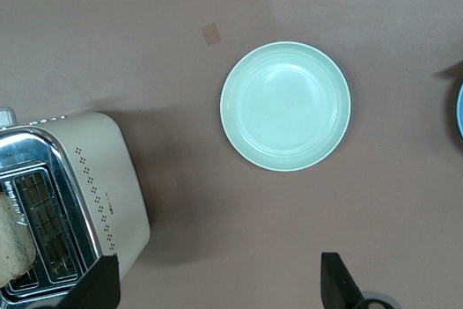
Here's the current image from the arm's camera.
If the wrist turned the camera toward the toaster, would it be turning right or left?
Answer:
left
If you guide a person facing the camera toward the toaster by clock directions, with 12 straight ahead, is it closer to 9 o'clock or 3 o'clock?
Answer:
3 o'clock
